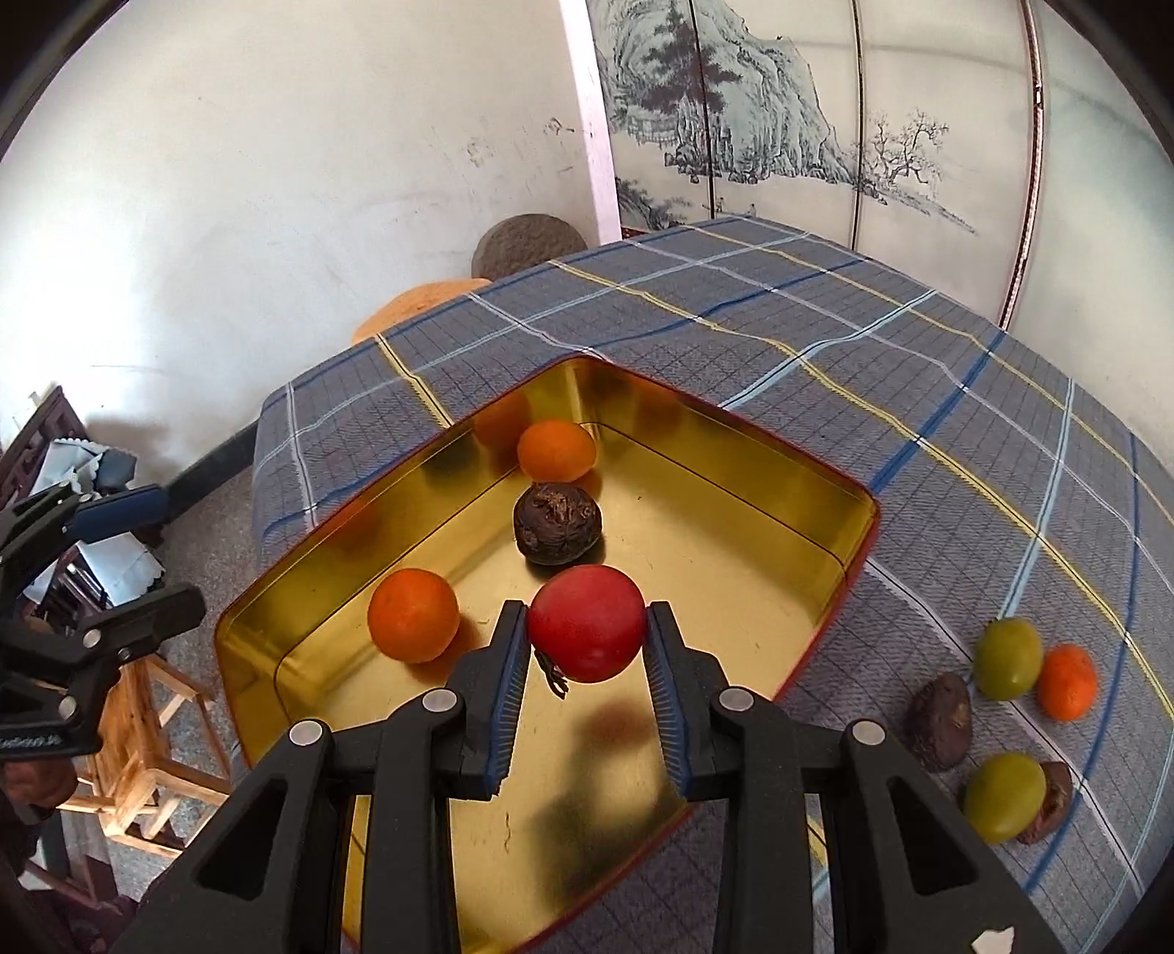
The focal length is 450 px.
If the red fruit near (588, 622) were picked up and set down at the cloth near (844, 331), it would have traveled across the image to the right.
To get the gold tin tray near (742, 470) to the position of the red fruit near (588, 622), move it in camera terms 7.2 centimetres to the left, 4.2 centimetres down and 9.6 centimetres back.
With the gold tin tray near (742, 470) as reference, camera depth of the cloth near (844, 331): farther.
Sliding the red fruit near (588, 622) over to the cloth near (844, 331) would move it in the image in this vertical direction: up.
